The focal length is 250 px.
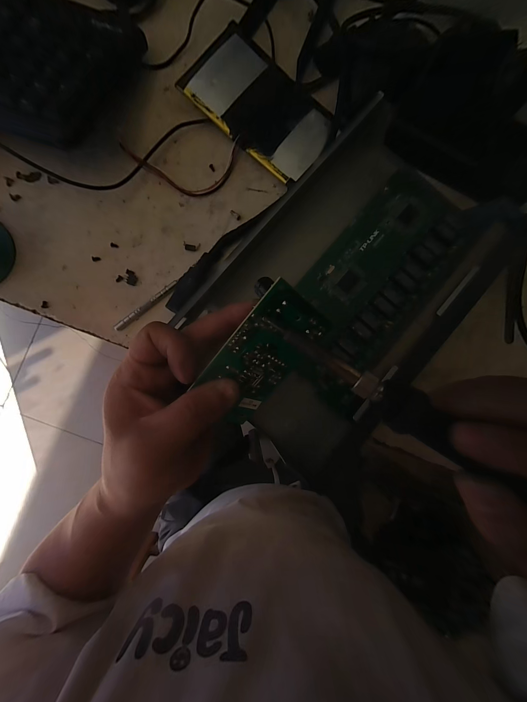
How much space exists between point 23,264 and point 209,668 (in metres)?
0.35

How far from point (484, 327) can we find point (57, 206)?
1.412 feet

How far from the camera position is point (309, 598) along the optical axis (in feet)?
0.72

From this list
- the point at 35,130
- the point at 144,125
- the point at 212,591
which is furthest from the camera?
the point at 144,125

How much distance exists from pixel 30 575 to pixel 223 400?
0.23m

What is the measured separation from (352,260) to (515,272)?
15.5 centimetres

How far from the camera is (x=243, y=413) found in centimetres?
17.4

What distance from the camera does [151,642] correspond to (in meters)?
0.18

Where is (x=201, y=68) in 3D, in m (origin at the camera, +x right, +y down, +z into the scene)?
(-0.056, -0.258, 0.230)

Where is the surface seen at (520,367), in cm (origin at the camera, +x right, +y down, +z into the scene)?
(25.4, 1.6, 24.9)

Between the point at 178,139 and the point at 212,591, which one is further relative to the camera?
the point at 178,139

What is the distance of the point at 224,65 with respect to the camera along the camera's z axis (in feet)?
0.77

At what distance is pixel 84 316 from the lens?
23.5 centimetres

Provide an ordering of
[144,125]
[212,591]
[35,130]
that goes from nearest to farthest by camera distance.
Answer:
[35,130], [212,591], [144,125]

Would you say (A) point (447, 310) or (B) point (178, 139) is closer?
(A) point (447, 310)

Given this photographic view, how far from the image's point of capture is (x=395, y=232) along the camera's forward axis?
0.790ft

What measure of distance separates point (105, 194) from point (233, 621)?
1.259ft

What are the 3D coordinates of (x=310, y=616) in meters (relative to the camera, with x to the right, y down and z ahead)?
(0.038, 0.216, 0.205)

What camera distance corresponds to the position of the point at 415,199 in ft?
0.80

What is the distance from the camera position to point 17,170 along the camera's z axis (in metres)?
0.23

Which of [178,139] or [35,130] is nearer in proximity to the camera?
[35,130]

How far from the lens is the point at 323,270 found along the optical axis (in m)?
0.24

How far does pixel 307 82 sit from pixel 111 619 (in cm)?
50.7
